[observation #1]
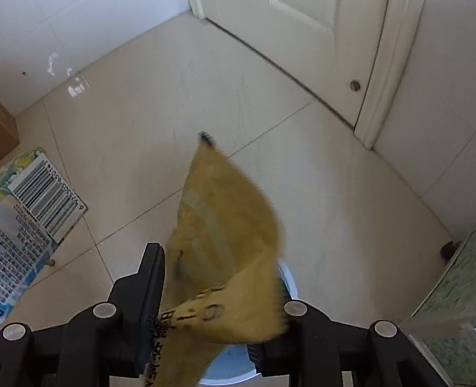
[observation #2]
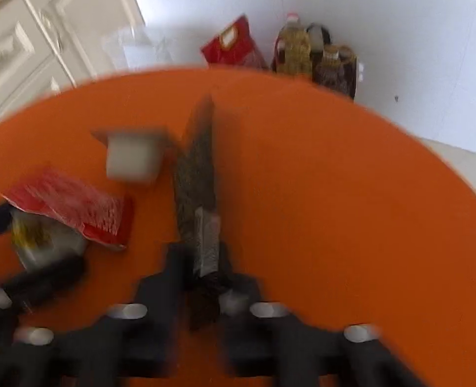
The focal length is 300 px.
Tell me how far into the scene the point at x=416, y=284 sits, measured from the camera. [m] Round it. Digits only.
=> 0.11
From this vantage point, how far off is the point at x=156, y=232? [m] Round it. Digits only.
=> 0.14
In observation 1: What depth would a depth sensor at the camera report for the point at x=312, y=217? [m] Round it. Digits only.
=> 0.78
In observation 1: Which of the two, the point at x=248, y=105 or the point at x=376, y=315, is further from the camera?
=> point at x=248, y=105
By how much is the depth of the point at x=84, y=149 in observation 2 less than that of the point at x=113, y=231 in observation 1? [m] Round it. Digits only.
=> 0.61
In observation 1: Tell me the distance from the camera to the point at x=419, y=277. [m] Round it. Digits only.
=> 0.68
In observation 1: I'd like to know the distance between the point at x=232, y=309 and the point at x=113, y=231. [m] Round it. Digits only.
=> 0.81
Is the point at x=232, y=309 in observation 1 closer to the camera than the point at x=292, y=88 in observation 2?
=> yes
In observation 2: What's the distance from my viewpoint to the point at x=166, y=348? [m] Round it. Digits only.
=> 0.07
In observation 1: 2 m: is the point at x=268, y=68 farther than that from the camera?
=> no
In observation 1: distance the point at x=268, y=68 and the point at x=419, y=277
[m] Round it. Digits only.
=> 0.84
